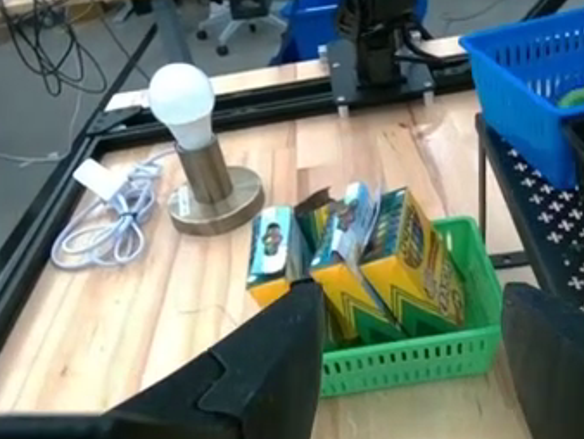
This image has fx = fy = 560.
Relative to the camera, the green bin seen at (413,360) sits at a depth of 361 millimeters.
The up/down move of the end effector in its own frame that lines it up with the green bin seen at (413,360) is 157 millimeters down.
